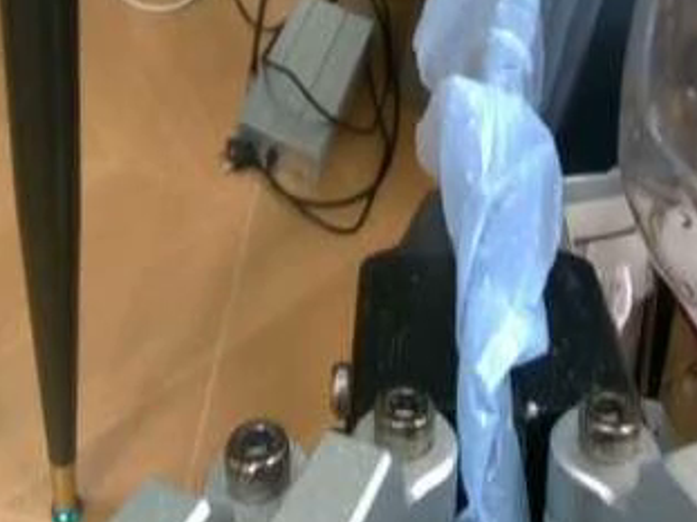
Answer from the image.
Input: how far away is the surface at x=140, y=234 from the surface at x=267, y=314
Output: 20.3 centimeters
Input: How far into the scene is the surface at x=294, y=377, counting from the camera?
Output: 96.4 centimeters
Input: Find the distance between the surface at x=187, y=377 and the camera.
Output: 95.0 centimeters
Input: Measure how far the surface at x=261, y=220 and the surface at x=93, y=157 are from each other.
Output: 25.6 centimeters
Input: does the camera sit more than 50 centimeters from the surface at x=261, y=220
Return a boolean.
Output: true
Input: Judging from the image, how far is the surface at x=294, y=377 from the surface at x=214, y=420?
Output: 11.0 centimeters
Input: what depth is the surface at x=93, y=157 at
Output: 108.7 centimeters
Input: How far does the camera sit from the surface at x=140, y=234?
Output: 103.8 centimeters
